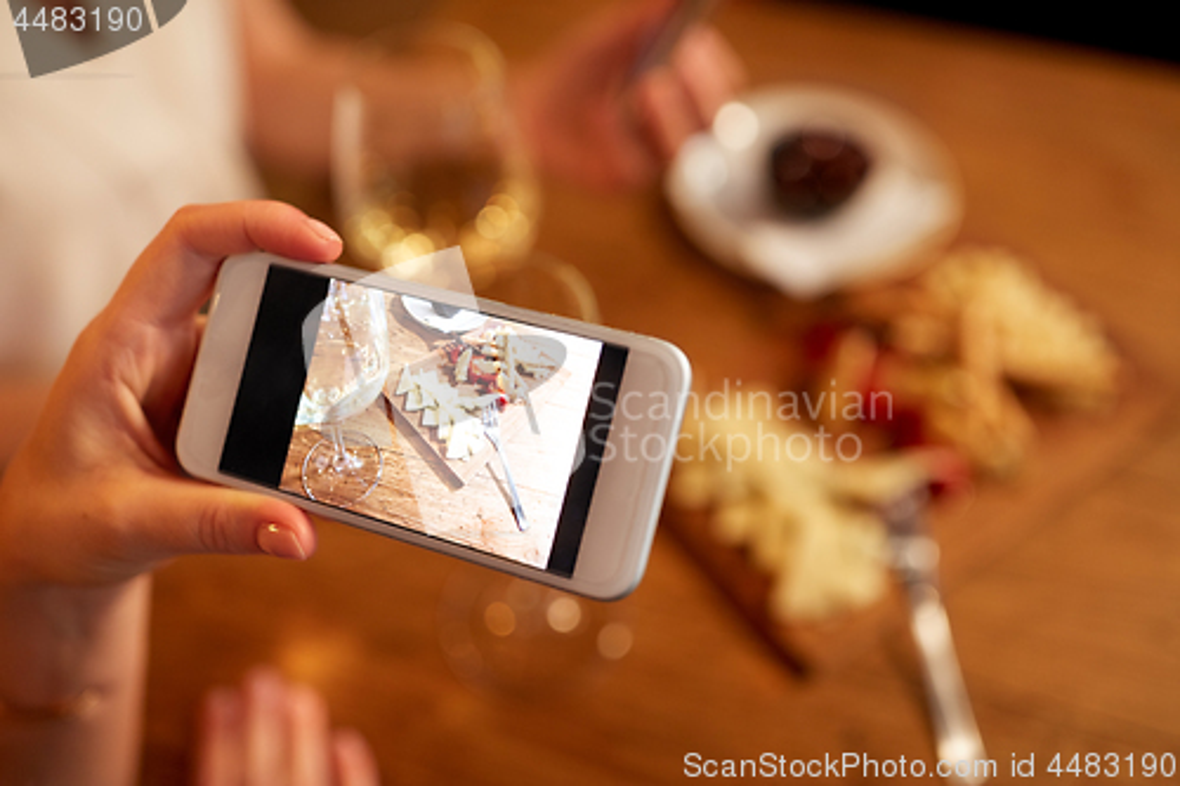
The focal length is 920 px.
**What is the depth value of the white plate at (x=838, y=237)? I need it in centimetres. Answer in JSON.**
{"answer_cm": 46.8}

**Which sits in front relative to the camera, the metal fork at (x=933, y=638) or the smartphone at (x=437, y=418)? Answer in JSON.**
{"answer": "smartphone"}

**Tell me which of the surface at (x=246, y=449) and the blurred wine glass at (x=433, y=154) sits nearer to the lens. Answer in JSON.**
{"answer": "surface at (x=246, y=449)"}

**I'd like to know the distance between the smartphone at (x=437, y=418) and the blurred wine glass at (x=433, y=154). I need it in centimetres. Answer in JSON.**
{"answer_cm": 18.2}

